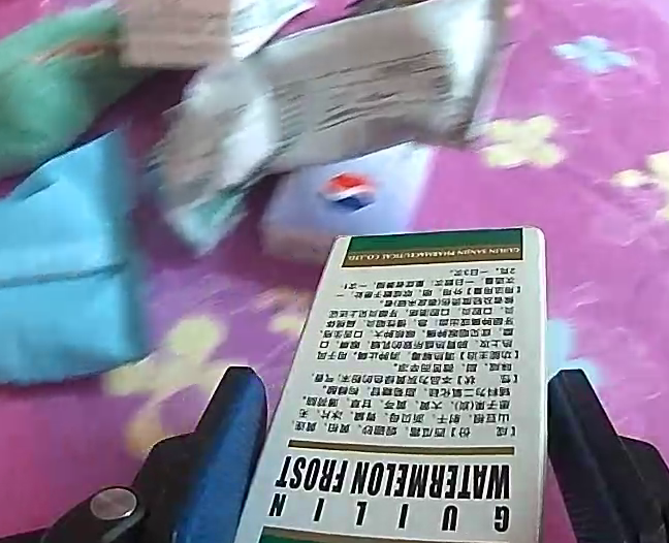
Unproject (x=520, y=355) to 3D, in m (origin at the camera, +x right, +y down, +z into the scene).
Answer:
(0.033, 0.015, 0.111)

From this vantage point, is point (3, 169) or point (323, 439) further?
point (3, 169)

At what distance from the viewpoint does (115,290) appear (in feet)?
0.648

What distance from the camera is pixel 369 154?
208 millimetres

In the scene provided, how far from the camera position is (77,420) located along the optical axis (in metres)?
0.189

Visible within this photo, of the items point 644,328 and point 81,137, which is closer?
point 644,328

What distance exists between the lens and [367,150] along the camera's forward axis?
0.683ft

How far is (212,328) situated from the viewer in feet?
0.691

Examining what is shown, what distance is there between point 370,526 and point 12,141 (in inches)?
8.16

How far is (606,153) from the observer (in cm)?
26.6

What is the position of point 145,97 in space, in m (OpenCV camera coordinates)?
(-0.089, -0.079, 0.279)

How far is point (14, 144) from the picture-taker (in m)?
0.225

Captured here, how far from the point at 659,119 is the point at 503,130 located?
0.090 m

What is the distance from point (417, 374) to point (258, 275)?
11.9cm

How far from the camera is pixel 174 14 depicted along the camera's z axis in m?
0.214

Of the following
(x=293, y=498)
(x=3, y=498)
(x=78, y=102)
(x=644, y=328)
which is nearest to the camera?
(x=293, y=498)

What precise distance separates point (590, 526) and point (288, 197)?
161 millimetres
